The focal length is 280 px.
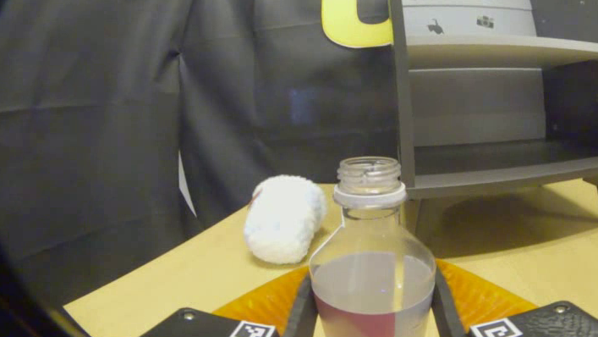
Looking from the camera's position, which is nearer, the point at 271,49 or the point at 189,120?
the point at 271,49

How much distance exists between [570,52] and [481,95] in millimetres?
277

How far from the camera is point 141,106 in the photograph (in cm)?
79.4

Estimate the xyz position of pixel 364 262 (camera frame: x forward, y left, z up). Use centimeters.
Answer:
(10.5, -2.5, -4.5)

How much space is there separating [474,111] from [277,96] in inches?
23.48

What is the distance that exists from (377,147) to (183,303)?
687 mm

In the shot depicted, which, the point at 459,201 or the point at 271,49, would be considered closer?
the point at 459,201

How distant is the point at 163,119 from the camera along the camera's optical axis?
86.7 centimetres

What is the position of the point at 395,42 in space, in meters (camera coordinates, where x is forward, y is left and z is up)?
(0.278, -0.111, 0.173)

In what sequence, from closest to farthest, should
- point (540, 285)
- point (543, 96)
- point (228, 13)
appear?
point (540, 285) → point (543, 96) → point (228, 13)

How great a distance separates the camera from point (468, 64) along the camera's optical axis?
1.393 feet

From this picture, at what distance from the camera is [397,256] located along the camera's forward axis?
0.10 meters

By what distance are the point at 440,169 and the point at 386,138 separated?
15.88 inches

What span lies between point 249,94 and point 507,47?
777mm

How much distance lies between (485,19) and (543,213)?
0.54 metres

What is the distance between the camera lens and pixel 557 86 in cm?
35.7

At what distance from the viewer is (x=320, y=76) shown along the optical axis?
2.574 ft

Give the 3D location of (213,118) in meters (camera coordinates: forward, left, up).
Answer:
(0.922, 0.312, 0.186)

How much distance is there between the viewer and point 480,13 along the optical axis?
43.2 centimetres

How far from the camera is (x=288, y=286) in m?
0.12

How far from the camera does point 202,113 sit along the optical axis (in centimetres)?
92.1

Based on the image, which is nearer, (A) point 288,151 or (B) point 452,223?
(B) point 452,223

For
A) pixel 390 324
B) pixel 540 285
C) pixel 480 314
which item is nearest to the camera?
pixel 480 314
